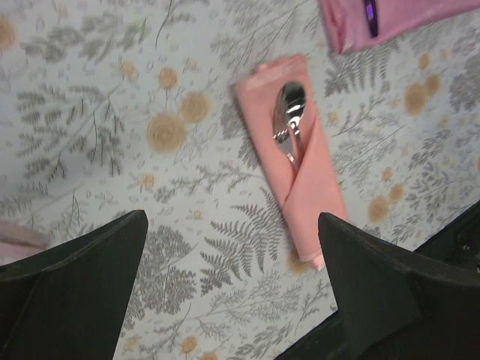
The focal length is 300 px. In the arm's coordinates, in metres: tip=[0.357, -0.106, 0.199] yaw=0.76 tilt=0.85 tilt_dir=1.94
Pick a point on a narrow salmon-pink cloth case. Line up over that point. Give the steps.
Narrow salmon-pink cloth case: at (307, 193)
Where the gripper would land: (166, 181)
Offset right in the image ≈ 0.169 m
Offset up in the image ≈ -0.018 m
Image right, in the arm's axes = (cos(yaw), sin(yaw)) = (cos(0.76), sin(0.76)) = (0.725, 0.689)
Image up, in the arm's axes = (-sin(yaw), cos(yaw)) = (-0.689, 0.725)
Move = offset right × image right + offset up × image up = 0.169 × (0.725, 0.689) + (-0.018) × (-0.689, 0.725) = (0.135, 0.103) m
New position = tip + move = (0.357, -0.106) + (0.135, 0.103) = (0.492, -0.003) m
Length of the move = √(0.135² + 0.103²) = 0.170 m
Lined up to begin with (within 0.02 m)? 0.170 ≥ 0.02, so no
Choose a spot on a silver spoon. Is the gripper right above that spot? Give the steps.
Silver spoon: at (292, 99)
Where the gripper would land: (166, 181)
Offset right in the image ≈ 0.139 m
Offset up in the image ≈ 0.091 m
Image right, in the arm's axes = (cos(yaw), sin(yaw)) = (cos(0.76), sin(0.76)) = (0.725, 0.689)
Image up, in the arm's axes = (-sin(yaw), cos(yaw)) = (-0.689, 0.725)
Move = offset right × image right + offset up × image up = 0.139 × (0.725, 0.689) + 0.091 × (-0.689, 0.725) = (0.038, 0.162) m
New position = tip + move = (0.357, -0.106) + (0.038, 0.162) = (0.395, 0.056) m
Length of the move = √(0.038² + 0.162²) = 0.166 m
Lined up (within 0.02 m)? 0.166 ≥ 0.02, so no
